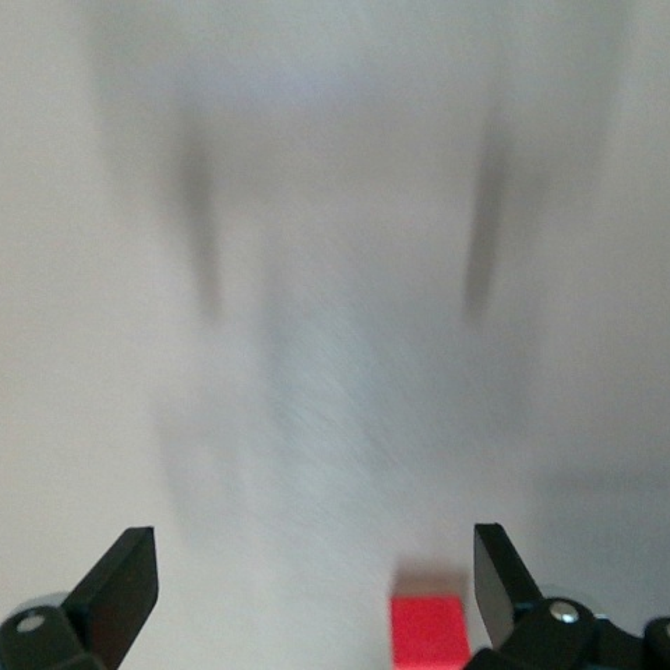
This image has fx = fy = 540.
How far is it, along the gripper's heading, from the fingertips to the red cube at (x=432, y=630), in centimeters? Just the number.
10.0
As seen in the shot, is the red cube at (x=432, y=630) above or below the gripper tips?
Below.
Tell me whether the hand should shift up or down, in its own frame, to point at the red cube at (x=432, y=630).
down
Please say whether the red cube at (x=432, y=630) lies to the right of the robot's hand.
Yes.
